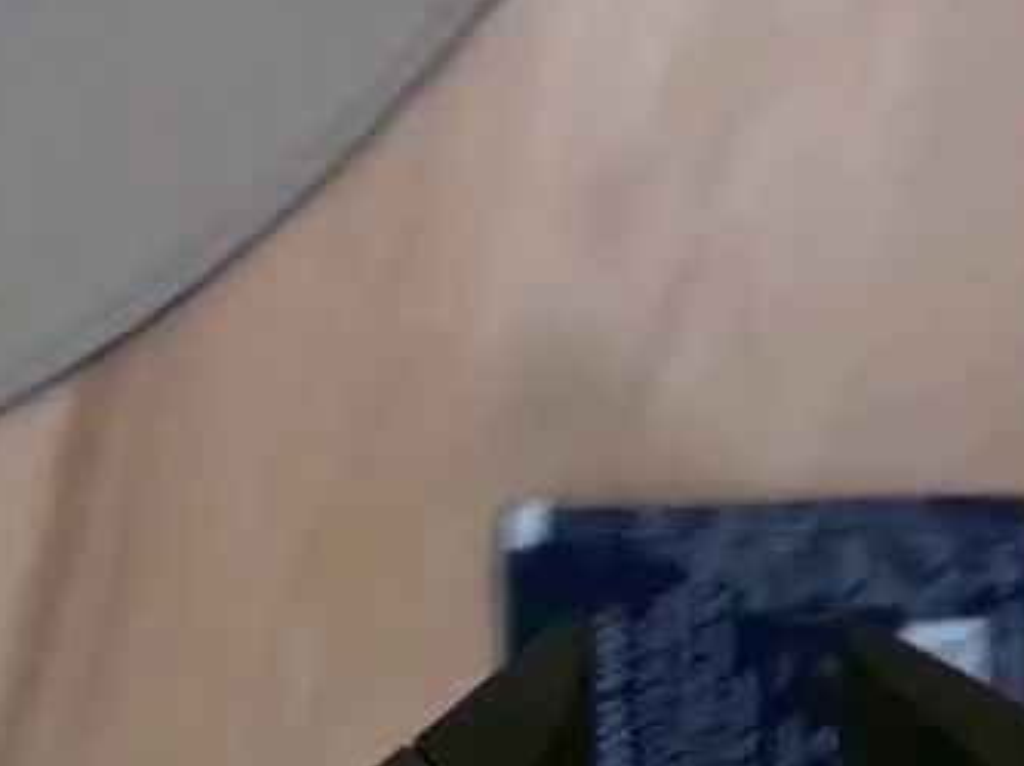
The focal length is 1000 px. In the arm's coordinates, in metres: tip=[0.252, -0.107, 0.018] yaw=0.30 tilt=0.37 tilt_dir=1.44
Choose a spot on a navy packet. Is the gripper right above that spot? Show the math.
Navy packet: pixel (773, 647)
Going straight down, the gripper lands at: (674, 640)
Error right in the image: about 0.013 m
Error up in the image: about -0.002 m
Image right, in the arm's axes = (cos(yaw), sin(yaw)) = (cos(0.30), sin(0.30)) = (0.955, 0.296)
Image up, in the arm's axes = (-sin(yaw), cos(yaw)) = (-0.296, 0.955)
Move = error right * image right + error up * image up = 0.013 * (0.955, 0.296) + (-0.002) * (-0.296, 0.955) = (0.013, 0.002) m
Goal = tip + move = (0.252, -0.107) + (0.013, 0.002) = (0.265, -0.105) m
Length of the move = sqrt(0.013^2 + 0.002^2) = 0.013 m
Lined up (within 0.02 m)? 0.013 < 0.02, so yes
